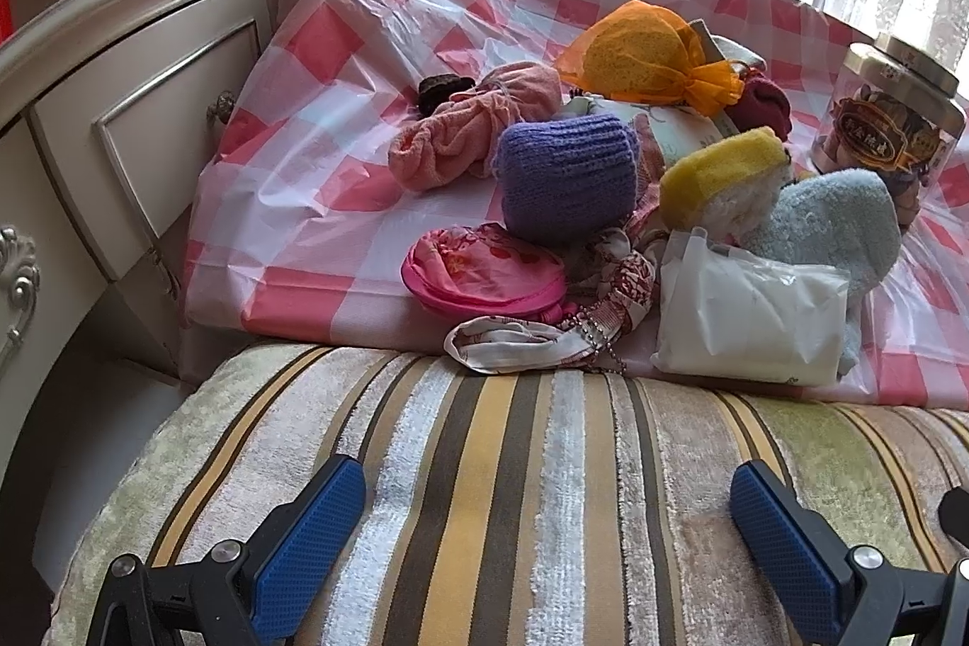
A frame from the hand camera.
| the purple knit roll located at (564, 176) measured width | 57 millimetres. |
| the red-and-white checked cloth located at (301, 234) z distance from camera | 204 millimetres. |
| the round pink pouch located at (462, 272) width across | 65 millimetres. |
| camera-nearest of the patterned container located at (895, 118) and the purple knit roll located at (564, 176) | The purple knit roll. |
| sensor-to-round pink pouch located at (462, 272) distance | 166 millimetres. |
